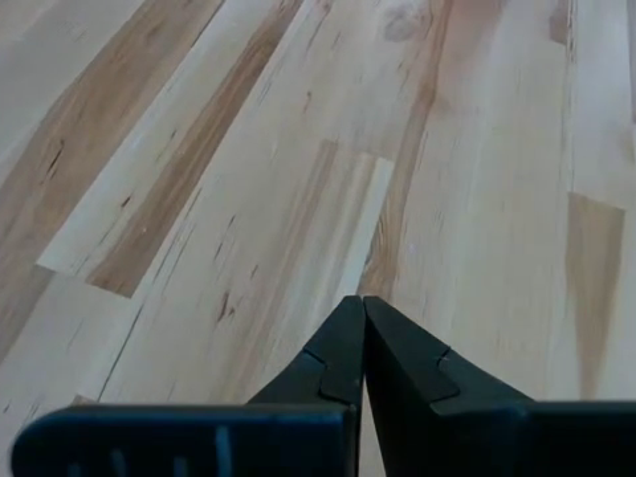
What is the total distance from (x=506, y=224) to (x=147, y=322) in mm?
174

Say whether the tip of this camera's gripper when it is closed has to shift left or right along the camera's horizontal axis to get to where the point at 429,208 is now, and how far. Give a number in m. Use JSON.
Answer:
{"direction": "right", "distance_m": 0.044}

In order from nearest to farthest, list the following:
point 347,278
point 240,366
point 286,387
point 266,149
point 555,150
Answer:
point 286,387 → point 240,366 → point 347,278 → point 266,149 → point 555,150

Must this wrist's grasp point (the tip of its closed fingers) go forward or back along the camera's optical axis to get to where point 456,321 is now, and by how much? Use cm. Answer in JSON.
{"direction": "forward", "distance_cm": 7.8}

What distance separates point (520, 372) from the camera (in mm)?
179

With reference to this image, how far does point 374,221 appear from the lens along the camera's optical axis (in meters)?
0.207

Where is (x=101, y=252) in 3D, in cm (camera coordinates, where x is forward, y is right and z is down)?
(18.6, -9.3, 0.6)

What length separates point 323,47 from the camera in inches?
10.28

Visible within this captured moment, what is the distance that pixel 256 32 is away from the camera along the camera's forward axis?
261 millimetres

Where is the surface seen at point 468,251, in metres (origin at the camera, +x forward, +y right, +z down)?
(0.205, 0.072, 0.006)

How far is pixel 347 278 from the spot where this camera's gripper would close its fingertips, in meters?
0.082

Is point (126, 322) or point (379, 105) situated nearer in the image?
point (126, 322)

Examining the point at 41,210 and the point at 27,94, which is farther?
the point at 27,94

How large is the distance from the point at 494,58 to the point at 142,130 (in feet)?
0.716

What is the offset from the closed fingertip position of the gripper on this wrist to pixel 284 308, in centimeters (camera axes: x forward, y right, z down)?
(7.3, -2.6, 0.9)

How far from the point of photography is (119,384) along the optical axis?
162 millimetres

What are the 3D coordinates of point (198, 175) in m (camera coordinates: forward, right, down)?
(0.209, -0.058, -0.030)

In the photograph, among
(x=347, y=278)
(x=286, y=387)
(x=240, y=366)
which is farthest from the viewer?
(x=347, y=278)

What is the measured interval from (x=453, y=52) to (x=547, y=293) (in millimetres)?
163

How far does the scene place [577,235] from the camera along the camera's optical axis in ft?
0.707

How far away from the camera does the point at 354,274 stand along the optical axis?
0.633ft

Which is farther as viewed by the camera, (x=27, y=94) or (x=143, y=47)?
(x=143, y=47)

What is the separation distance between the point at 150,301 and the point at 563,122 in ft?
0.811

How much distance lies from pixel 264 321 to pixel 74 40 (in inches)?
7.72

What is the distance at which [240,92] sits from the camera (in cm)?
23.7

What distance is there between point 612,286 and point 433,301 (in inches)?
3.63

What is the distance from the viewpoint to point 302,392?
0.196 ft
